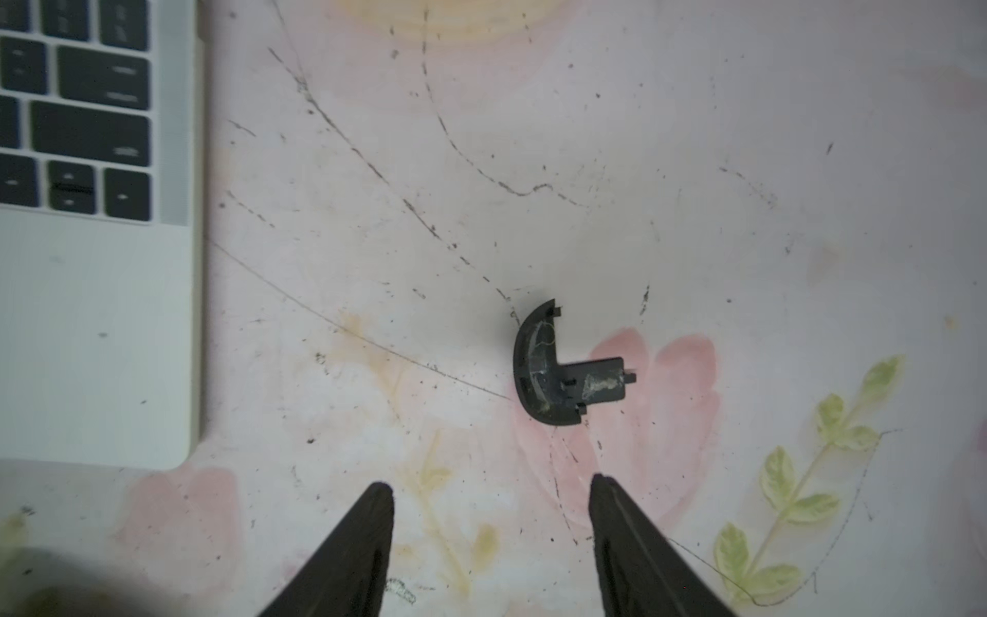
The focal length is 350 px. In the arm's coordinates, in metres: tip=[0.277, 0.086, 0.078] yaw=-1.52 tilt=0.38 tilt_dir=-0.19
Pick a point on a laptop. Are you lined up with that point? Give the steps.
Laptop: pixel (101, 62)
Going straight down, the gripper lands at: (477, 404)
Error right in the image ≈ -0.136 m
Error up in the image ≈ 0.125 m
Image right, in the arm's axes = (cos(yaw), sin(yaw)) = (cos(-1.52), sin(-1.52)) = (0.051, -0.999)
Image up, in the arm's axes = (-sin(yaw), cos(yaw)) = (0.999, 0.051)
Move = error right × image right + error up × image up = -0.136 × (0.051, -0.999) + 0.125 × (0.999, 0.051) = (0.118, 0.142) m
Target = tip + move = (0.277, 0.086) + (0.118, 0.142) = (0.395, 0.228) m
Length of the move = √(0.118² + 0.142²) = 0.185 m
Lined up (within 0.02 m)? 0.185 ≥ 0.02, so no
